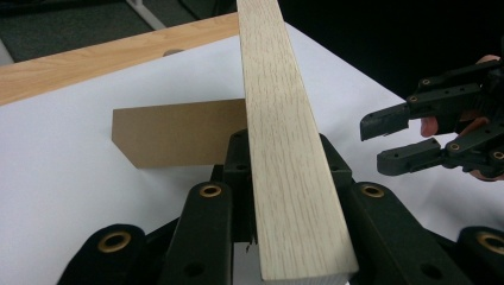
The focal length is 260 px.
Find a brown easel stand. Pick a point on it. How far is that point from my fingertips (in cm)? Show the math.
Where the fingertips would meet: at (274, 159), depth ≈ 11.4 cm
Brown easel stand: at (180, 139), depth ≈ 24.6 cm
Ahead = object depth - fingertip depth = 24.6 - 11.4 = 13.2 cm
Right of the fingertips ≈ -7.8 cm
Down from the fingertips ≈ -1.1 cm
Straight-line distance = √(ahead² + right² + down²) = √(13.2² + (-7.8)² + (-1.1)²) = 15.4 cm
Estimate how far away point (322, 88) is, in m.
0.42
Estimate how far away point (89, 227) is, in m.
0.22
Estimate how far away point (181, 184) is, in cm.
26.3
